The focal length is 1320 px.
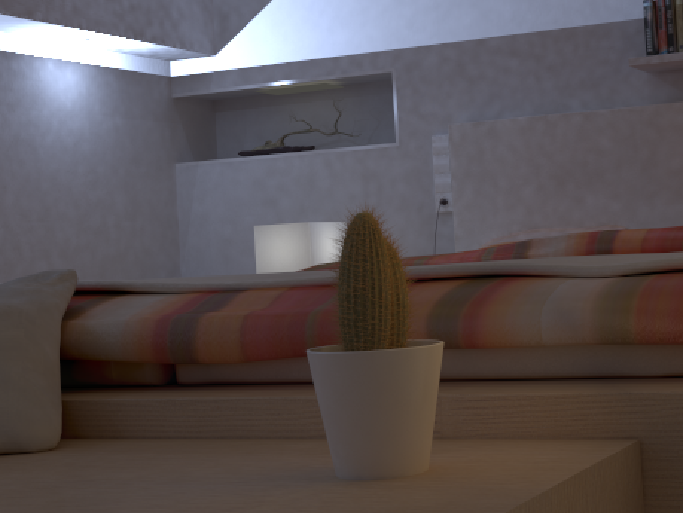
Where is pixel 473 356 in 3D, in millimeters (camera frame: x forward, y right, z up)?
(1715, 172, -130)

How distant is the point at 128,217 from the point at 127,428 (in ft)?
11.4

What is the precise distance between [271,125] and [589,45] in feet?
5.13

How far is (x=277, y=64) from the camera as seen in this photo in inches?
207

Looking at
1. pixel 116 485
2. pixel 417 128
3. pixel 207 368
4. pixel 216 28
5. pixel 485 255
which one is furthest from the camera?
pixel 216 28

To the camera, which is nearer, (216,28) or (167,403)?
(167,403)

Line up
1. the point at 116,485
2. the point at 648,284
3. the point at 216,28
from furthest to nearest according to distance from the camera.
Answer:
1. the point at 216,28
2. the point at 648,284
3. the point at 116,485

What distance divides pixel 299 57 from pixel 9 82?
111 centimetres

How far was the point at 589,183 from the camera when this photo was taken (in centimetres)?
453

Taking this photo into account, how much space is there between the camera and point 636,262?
1700mm

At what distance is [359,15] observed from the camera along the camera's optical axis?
5080 mm

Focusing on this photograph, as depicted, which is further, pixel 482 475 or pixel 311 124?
pixel 311 124

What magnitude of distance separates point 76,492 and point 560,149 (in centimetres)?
339

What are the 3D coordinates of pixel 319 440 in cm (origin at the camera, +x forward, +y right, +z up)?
(167, -3, -23)

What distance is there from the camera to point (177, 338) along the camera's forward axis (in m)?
1.89

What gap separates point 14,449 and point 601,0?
3347 mm

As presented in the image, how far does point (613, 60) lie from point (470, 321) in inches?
122

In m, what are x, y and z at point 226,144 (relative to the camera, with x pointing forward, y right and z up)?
(5.75, -0.49, 0.48)

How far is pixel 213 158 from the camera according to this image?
5.75 m

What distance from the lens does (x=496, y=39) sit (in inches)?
189

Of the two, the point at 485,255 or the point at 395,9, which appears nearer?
the point at 485,255

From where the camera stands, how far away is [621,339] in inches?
62.2

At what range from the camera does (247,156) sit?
5.34 metres
